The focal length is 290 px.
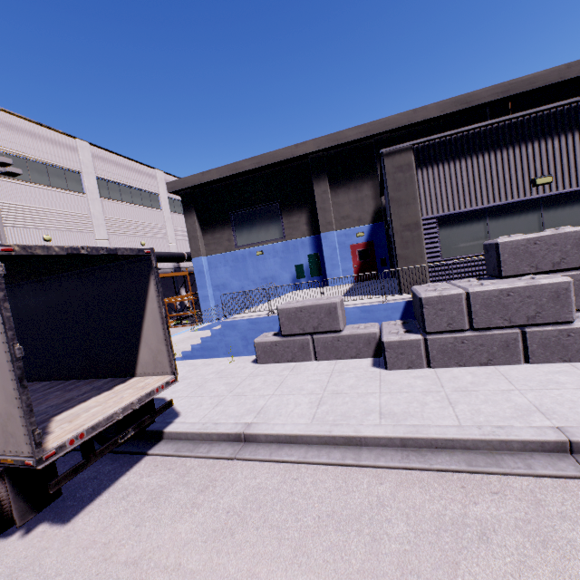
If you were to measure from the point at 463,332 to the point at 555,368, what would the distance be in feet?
5.86

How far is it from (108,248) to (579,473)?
7.55 metres

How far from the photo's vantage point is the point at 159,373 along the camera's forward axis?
249 inches

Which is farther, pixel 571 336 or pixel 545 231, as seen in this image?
pixel 545 231

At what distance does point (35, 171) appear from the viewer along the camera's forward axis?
18.7 meters

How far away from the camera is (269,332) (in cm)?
1039

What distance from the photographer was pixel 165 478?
4.96 metres

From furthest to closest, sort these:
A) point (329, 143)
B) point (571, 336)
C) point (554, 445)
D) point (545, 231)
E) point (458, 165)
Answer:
point (329, 143)
point (458, 165)
point (545, 231)
point (571, 336)
point (554, 445)

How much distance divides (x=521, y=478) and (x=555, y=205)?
9.02 m

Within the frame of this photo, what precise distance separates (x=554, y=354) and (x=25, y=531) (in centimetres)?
1004

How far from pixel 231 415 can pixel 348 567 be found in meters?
3.74

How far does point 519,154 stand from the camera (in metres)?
9.08

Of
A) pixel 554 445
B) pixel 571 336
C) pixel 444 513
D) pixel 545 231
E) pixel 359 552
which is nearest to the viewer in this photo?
pixel 359 552

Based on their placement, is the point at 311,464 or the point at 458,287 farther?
the point at 458,287

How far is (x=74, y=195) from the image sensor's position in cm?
2084

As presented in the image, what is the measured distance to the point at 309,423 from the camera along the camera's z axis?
5.40m

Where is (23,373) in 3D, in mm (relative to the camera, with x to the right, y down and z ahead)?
(-3333, 1047, 3621)

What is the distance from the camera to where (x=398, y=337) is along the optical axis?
724cm

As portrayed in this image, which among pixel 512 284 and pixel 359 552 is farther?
pixel 512 284

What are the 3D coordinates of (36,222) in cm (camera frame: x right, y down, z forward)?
(-1595, -425, 1827)

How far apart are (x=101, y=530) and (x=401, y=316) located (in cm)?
827

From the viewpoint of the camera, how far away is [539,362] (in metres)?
6.38

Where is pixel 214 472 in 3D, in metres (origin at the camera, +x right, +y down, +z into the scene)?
(-1.28, 3.08, 4.89)
